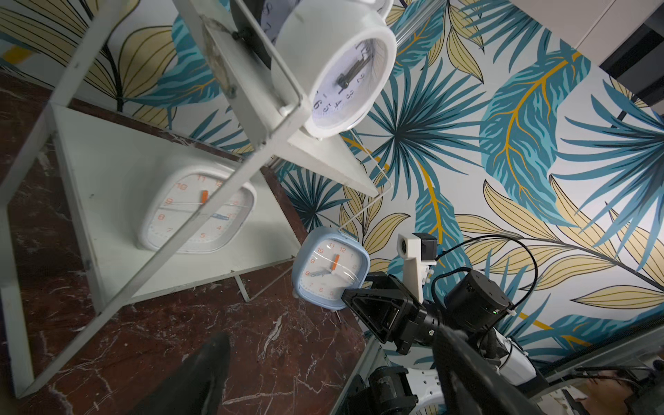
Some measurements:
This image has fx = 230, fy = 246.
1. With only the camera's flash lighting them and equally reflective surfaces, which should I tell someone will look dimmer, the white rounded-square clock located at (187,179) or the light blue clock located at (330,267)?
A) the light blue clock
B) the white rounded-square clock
A
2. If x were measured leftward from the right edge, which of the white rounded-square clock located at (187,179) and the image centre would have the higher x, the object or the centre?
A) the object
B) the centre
A
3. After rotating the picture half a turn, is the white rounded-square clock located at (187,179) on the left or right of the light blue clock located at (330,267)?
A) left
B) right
B
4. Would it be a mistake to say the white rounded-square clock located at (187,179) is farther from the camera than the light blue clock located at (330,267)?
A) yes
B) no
A
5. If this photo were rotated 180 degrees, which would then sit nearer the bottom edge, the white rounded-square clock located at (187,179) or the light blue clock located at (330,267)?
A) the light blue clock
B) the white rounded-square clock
B
